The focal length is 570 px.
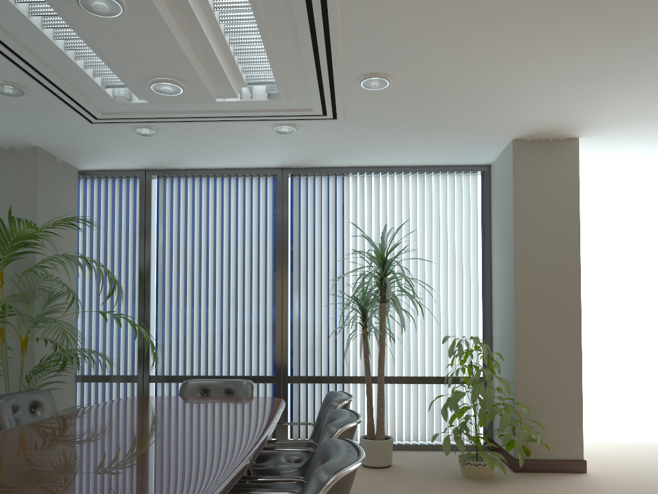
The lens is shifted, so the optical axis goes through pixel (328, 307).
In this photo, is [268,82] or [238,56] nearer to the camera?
[238,56]

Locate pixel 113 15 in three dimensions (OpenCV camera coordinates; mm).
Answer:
(-1048, -1419, 2754)

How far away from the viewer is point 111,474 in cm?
218

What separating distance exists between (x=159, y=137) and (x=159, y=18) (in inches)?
97.0

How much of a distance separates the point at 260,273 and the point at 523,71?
11.2 ft

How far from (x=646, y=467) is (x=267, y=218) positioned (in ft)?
14.8

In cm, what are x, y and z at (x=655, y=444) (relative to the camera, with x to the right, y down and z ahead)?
(365, 153, 634)

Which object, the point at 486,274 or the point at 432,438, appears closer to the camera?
the point at 432,438

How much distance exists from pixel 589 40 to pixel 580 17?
0.31m

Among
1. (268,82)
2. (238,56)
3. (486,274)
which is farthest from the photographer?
(486,274)

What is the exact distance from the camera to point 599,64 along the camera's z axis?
12.2 ft

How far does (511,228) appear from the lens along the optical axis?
5.25 m

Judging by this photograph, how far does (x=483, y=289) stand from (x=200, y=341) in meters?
3.16

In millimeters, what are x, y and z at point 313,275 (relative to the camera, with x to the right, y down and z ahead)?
(-167, -351, 6273)

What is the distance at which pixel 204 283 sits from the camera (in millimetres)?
6278

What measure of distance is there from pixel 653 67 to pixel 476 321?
2.98 m

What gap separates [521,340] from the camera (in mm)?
5159

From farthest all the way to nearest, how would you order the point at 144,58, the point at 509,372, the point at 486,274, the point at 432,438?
1. the point at 486,274
2. the point at 509,372
3. the point at 432,438
4. the point at 144,58

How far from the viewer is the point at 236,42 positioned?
3.50 m

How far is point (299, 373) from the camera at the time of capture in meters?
6.25

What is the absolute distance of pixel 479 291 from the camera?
6186 millimetres

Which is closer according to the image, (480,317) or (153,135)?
(153,135)

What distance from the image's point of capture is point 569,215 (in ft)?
17.0
